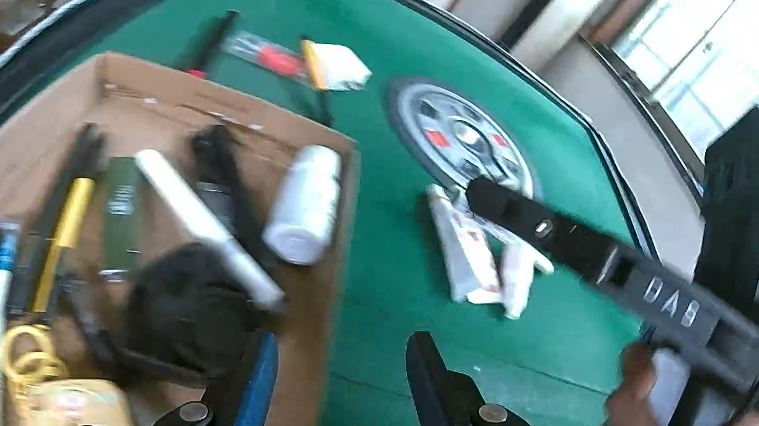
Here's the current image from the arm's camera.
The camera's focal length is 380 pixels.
### With a barrier placed midway between the round grey dial and the white bottle at (x=305, y=203), which side of it in the image, right or left, would the arm reach to grab the round grey dial?
right

### If crop_x is updated from the round grey dial's center x to the white bottle at (x=305, y=203)'s center x, does the crop move toward the right or left?
left

### If the image were rotated by two quarter turns, would the white tube sit on the right or left?
right

### Seen from the camera, does reaching the white packet at (x=342, y=67) from its left put the hand between the white tube and the white packet at (x=342, y=67)?
yes

### Sorting items by how far they are from the camera, closest first, does the white tube come after the round grey dial?
no

